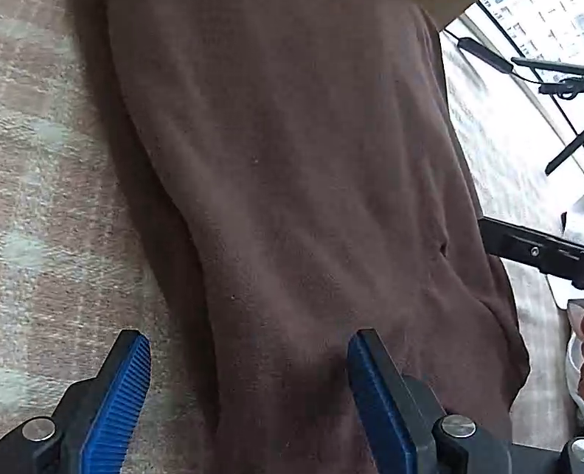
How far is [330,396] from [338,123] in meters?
0.10

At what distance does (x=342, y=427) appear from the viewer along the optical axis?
0.13 meters

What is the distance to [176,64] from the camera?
0.457 ft

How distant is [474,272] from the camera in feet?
0.72

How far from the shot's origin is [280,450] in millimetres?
123

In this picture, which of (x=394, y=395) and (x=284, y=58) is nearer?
(x=394, y=395)

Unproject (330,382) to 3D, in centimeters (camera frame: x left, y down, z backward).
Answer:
(-1.2, 4.4, -13.3)

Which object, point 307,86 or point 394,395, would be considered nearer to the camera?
point 394,395

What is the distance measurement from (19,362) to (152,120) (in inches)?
3.47

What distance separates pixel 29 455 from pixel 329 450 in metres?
0.09

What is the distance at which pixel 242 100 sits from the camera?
5.91 inches

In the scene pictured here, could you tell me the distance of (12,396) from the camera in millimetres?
115

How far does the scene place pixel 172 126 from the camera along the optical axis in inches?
5.32

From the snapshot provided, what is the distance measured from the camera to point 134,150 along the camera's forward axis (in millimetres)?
159

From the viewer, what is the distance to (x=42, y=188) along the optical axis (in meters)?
0.14

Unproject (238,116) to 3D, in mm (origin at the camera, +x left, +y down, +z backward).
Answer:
(18, -40, -148)

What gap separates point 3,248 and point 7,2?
10.3 cm

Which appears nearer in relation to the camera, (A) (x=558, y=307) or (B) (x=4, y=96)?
(B) (x=4, y=96)

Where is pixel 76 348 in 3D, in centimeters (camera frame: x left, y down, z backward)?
(7.0, 3.7, -13.4)

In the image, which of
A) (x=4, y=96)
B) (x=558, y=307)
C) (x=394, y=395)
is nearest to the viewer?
(x=394, y=395)

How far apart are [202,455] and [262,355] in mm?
57

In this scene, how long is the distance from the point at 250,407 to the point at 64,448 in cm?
5.9

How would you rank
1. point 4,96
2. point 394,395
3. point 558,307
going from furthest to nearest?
point 558,307 > point 4,96 > point 394,395
